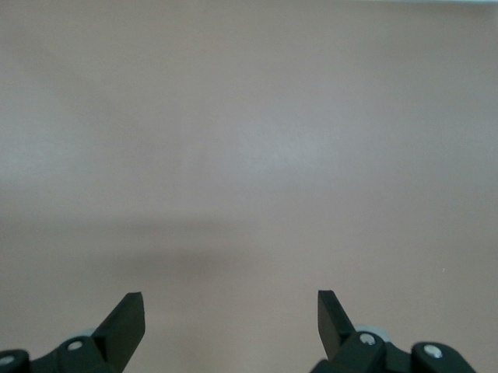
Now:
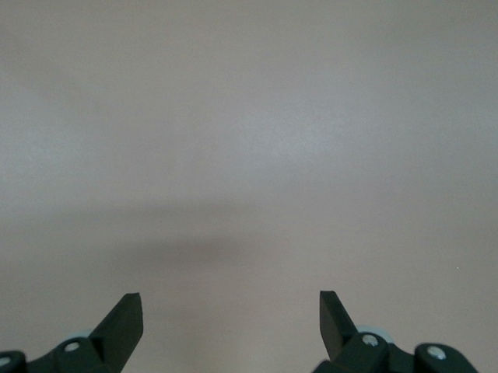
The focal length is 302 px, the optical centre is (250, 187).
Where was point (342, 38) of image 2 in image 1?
[340, 53]
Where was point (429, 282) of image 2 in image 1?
[419, 284]
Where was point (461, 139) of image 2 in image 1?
[449, 149]
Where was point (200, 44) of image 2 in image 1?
[208, 53]
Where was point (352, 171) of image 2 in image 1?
[348, 176]
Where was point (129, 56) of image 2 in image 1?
[141, 61]
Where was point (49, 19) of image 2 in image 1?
[68, 25]
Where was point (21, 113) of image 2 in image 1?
[35, 111]
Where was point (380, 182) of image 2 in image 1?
[374, 187]
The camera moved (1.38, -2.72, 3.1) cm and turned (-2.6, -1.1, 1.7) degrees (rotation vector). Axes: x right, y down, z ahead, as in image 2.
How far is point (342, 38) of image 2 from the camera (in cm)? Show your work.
In image 1: (340, 53)
Lens distortion: small
Corrected for the turn = (340, 53) rotated by (2.6, 1.1, -1.7) degrees = (344, 33)
Disparity in y = 33 - 38 = -5 px, too small to triangulate
Depth by eye ≈ 58.8 cm
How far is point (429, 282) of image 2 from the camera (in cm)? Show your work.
In image 1: (419, 284)
Lens distortion: small
Corrected for the turn = (419, 284) rotated by (2.6, 1.1, -1.7) degrees = (427, 265)
Disparity in y = 265 - 282 = -17 px
Pixels from centre = 265 - 187 = 78 px
Depth = (focal length * move down - pixels from centre * move ahead) / disparity = (302 * (-2.72) - 78 * 3.1) / (-17) = (-821.44 - 241.8) / (-17) = -1063.24 / (-17) = 62.5 cm
